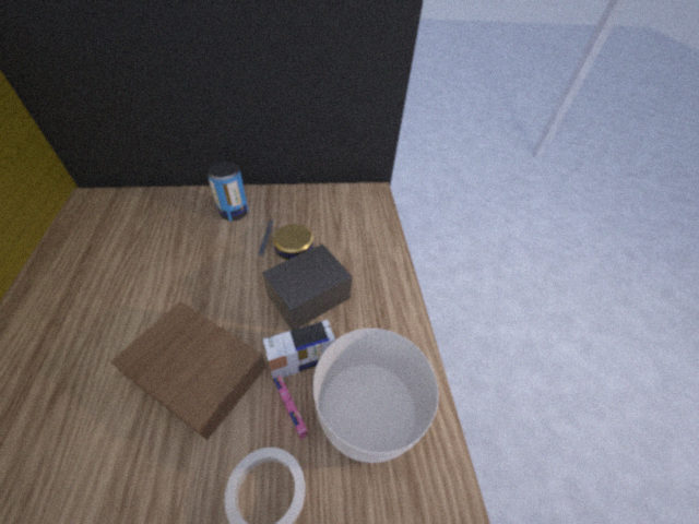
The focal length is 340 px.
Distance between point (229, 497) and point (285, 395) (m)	0.14
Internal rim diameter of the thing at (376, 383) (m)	0.17
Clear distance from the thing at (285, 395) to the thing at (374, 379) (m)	0.02
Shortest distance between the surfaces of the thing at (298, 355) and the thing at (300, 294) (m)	0.04
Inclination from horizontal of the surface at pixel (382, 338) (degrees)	88
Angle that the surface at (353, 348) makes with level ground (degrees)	85
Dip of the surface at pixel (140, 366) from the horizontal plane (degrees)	0
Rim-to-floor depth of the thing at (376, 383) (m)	0.10
